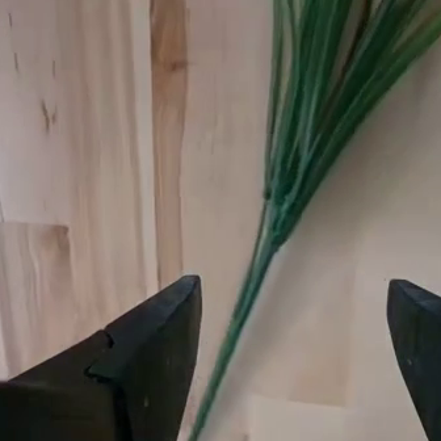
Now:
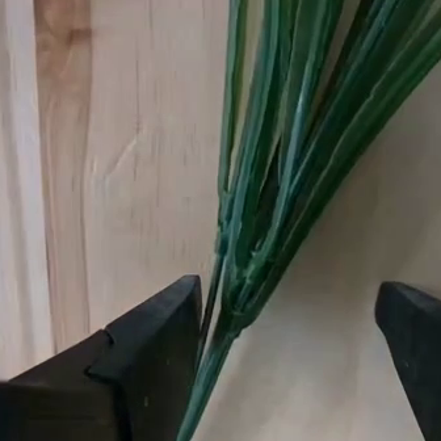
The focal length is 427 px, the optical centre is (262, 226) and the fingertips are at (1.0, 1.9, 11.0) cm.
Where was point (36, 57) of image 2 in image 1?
[153, 81]
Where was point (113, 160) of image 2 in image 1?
[199, 143]
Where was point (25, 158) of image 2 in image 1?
[145, 141]
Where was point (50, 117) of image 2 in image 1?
[159, 116]
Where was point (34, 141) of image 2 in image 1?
[149, 131]
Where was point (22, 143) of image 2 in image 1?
[141, 133]
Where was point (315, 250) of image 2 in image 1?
[326, 197]
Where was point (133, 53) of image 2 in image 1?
[211, 81]
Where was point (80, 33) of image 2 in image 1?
[180, 64]
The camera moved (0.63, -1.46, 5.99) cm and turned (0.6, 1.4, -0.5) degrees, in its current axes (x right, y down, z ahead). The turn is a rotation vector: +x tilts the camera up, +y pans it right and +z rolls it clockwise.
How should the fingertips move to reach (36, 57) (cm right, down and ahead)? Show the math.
Same point in image 1: (153, 81)
Lens distortion: small
With the camera's turn undone = (153, 81) rotated by (-0.6, -1.4, 0.5) degrees = (143, 84)
Shift in x = 143 - 36 = 107 px
Pixels from centre = 143 - 262 = -119 px
Depth = (focal length * move right - pixels from centre * move ahead) / shift = (427 * 0.63 - (-119) * 5.99) / 107 = (269.01 - (-712.81)) / 107 = 981.82 / 107 = 9.2 cm
Right of the camera = (x - centre x) * depth / focal length = (36 - 262) * 9.2 / 427 = -4.9 cm
Down from the camera = (y - centre y) * depth / focal length = (57 - 226) * 9.2 / 427 = -3.6 cm
Offset = (right, down, depth) - fingertips = (-4.9, -3.6, 9.2) - (1.0, 1.9, 11.0) = (-5.9, -5.5, -1.8) cm
Would closing now pinch that exact spot? no
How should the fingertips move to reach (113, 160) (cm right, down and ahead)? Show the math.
Same point in image 1: (199, 143)
Lens distortion: small
With the camera's turn undone = (199, 143) rotated by (-0.6, -1.4, 0.5) degrees = (189, 147)
Shift in x = 189 - 113 = 76 px
Pixels from centre = 189 - 262 = -73 px
Depth = (focal length * move right - pixels from centre * move ahead) / shift = (427 * 0.63 - (-73) * 5.99) / 76 = (269.01 - (-437.27)) / 76 = 706.28 / 76 = 9.3 cm
Right of the camera = (x - centre x) * depth / focal length = (113 - 262) * 9.3 / 427 = -3.2 cm
Down from the camera = (y - centre y) * depth / focal length = (160 - 226) * 9.3 / 427 = -1.4 cm
Offset = (right, down, depth) - fingertips = (-3.2, -1.4, 9.3) - (1.0, 1.9, 11.0) = (-4.2, -3.3, -1.7) cm
Would closing now pinch that exact spot? no
